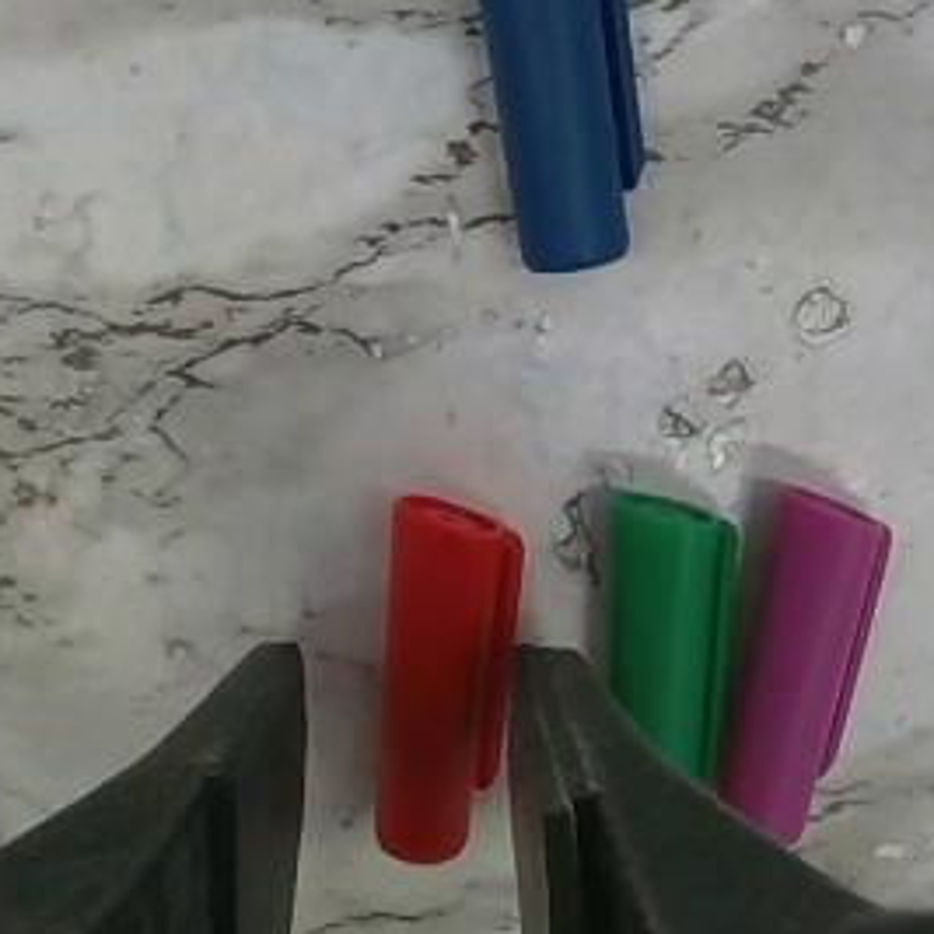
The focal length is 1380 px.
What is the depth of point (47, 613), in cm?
15.3
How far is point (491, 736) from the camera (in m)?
0.158
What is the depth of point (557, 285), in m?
0.144
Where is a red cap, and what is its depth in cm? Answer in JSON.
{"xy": [453, 564], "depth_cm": 14.6}
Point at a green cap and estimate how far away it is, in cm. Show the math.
Position in the image: (669, 575)
Edges: (611, 632), (729, 638)
Size in the image = sqrt((729 - 611)^2 + (638 - 632)^2) = 118 px
Actual size ≈ 1.3 cm
Distance = focal length * actual size / size in the image = 1380 * 1.3 / 118 = 15.2 cm
